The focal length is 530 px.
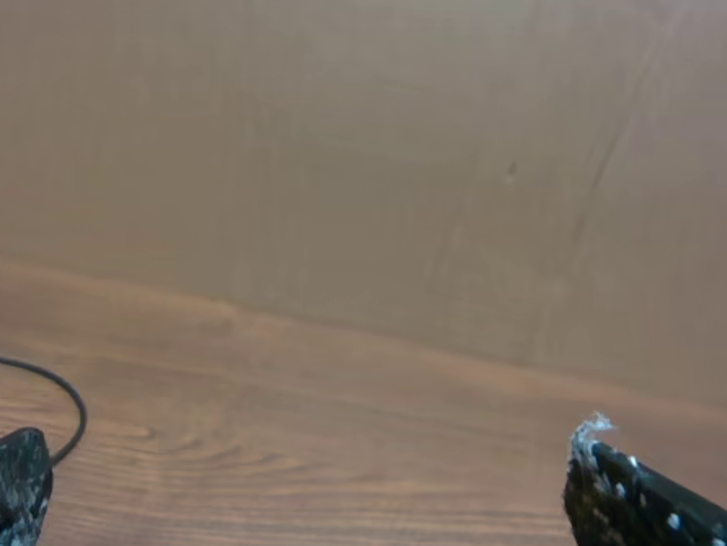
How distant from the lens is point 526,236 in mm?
640

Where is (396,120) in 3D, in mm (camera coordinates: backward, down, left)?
(-583, -166, -34)

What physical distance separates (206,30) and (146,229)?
0.230m

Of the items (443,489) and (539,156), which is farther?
(539,156)

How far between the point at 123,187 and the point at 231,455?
1.148 feet

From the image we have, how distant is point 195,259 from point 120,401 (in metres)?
0.238

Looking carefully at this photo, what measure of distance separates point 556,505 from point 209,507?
27.8 cm

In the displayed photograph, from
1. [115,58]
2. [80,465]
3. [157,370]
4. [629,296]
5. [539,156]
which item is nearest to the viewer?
[80,465]

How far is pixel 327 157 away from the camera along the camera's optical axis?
0.590 m

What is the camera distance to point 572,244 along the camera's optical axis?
2.125ft

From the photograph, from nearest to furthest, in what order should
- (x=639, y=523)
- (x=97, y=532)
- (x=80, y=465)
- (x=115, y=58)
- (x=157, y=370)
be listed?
(x=639, y=523), (x=97, y=532), (x=80, y=465), (x=157, y=370), (x=115, y=58)

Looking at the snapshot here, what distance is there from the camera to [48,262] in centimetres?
60.3

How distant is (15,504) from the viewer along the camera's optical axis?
0.079 metres

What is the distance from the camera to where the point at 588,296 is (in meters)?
0.673

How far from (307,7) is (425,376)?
408 millimetres

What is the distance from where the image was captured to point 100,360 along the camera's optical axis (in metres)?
0.455

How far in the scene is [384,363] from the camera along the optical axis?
59.2cm

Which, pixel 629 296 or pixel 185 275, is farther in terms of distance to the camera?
pixel 629 296

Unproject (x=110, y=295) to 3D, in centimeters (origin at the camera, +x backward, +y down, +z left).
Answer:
(-57.0, 2.5, 28.3)

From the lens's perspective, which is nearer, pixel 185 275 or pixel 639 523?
pixel 639 523

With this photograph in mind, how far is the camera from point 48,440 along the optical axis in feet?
1.153

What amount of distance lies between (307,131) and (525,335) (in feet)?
1.202

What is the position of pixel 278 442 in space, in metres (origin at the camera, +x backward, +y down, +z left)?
(-0.421, 0.136, 0.069)
